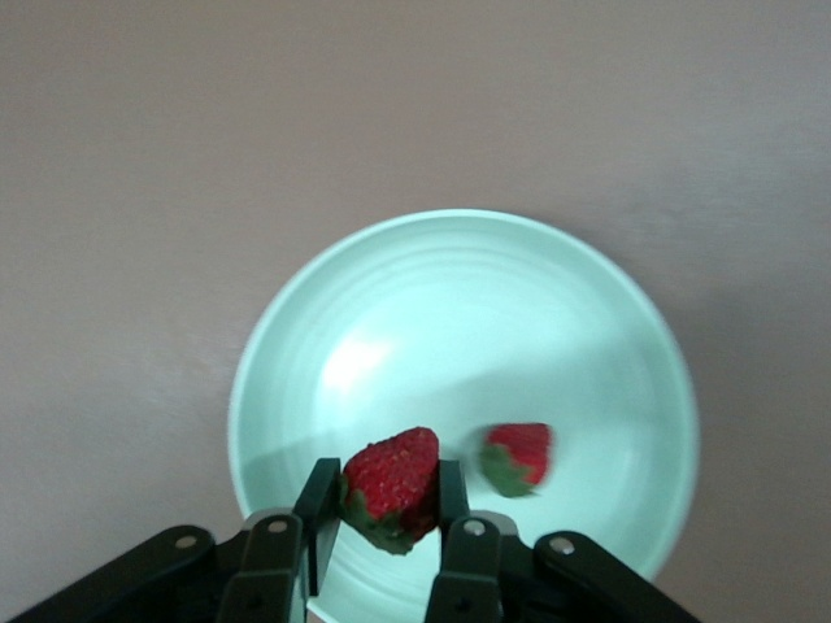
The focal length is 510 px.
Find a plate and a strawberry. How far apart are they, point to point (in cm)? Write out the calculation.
Plate: at (455, 326), depth: about 23.5 cm
Strawberry: at (388, 488), depth: about 13.6 cm
Gap across the image: about 4.9 cm
Depth gap = 23.5 - 13.6 = 9.9 cm
Distance = sqrt(gap across the image^2 + depth gap^2) = sqrt(4.9^2 + 9.9^2) = 11.0 cm
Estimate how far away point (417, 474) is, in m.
0.14
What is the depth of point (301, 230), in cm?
24.3
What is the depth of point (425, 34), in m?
0.24
